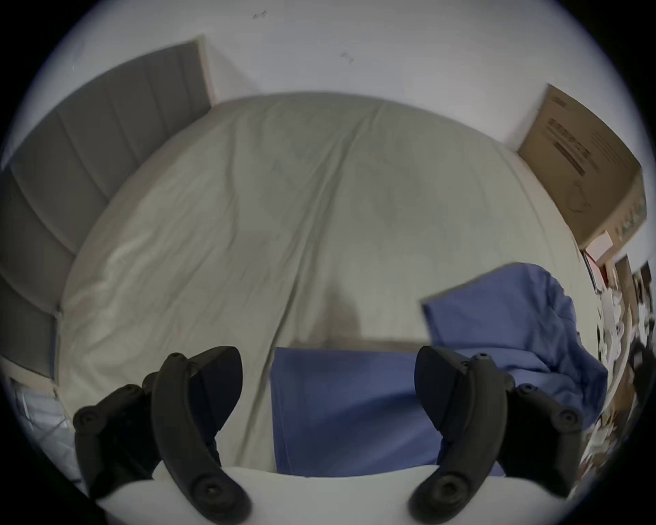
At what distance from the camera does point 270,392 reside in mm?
131

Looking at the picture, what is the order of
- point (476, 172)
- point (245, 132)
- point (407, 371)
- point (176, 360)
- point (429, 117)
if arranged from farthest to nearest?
point (429, 117), point (245, 132), point (476, 172), point (407, 371), point (176, 360)

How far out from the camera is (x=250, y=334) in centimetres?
15.5

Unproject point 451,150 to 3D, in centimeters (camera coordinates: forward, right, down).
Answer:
(34.6, 28.9, -26.6)

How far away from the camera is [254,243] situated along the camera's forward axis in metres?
0.200

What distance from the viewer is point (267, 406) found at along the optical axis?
12.5 cm

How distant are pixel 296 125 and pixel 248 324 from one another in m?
0.414

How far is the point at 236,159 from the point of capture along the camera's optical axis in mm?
288

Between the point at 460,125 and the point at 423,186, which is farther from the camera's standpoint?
the point at 460,125

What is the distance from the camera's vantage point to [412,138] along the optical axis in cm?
35.0

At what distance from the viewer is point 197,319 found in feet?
0.516

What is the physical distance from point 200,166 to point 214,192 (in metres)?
0.112

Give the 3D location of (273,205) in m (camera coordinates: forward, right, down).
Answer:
(0.229, -0.068, -0.072)

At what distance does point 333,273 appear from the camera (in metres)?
0.186

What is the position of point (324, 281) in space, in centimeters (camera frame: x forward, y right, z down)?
(18.2, -0.4, 1.7)

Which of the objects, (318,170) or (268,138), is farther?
(268,138)

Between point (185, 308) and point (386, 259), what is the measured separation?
0.705ft

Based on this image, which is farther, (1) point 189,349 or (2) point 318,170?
(2) point 318,170

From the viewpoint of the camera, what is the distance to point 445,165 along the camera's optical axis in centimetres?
30.2

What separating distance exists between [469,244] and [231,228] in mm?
301

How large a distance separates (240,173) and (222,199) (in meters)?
0.060

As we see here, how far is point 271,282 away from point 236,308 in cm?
4.2

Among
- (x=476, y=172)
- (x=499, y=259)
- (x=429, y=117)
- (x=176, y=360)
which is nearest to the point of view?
(x=176, y=360)
